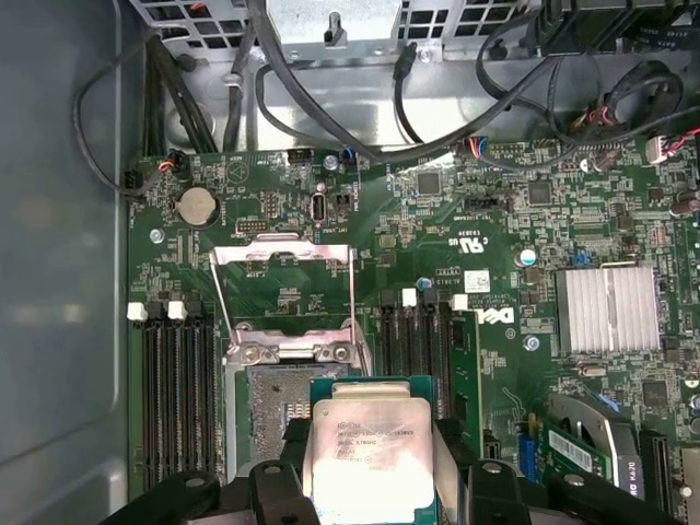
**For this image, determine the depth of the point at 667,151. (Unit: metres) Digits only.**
0.218

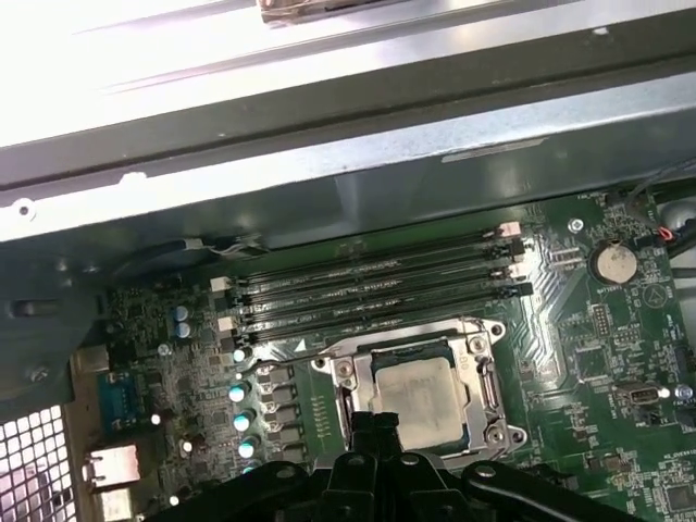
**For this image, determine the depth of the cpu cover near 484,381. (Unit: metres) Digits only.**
0.218

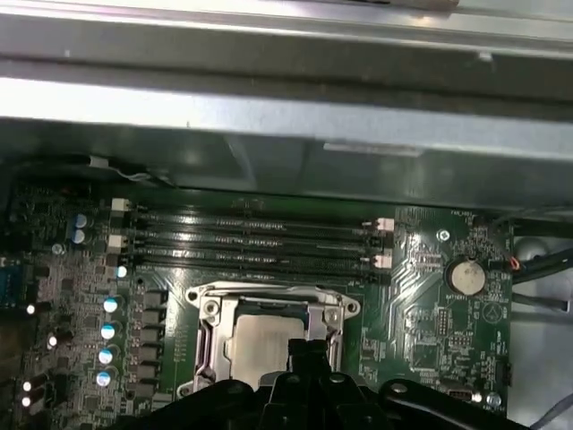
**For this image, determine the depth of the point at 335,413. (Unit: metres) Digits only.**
0.093

